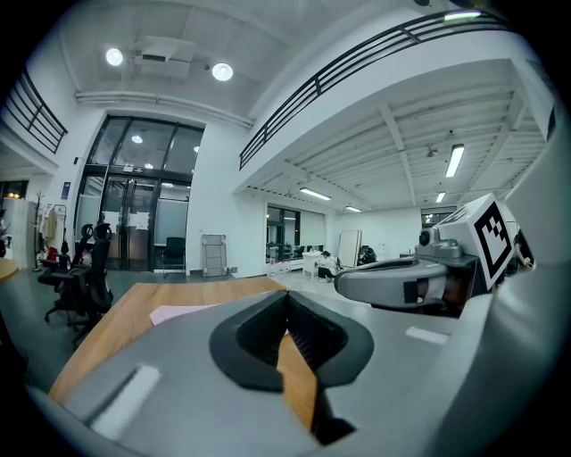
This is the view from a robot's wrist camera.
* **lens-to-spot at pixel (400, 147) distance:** 4.6 ft
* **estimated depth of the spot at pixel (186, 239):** 10.0 ft
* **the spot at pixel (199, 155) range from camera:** 10.6 ft
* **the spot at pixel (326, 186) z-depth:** 11.2 ft
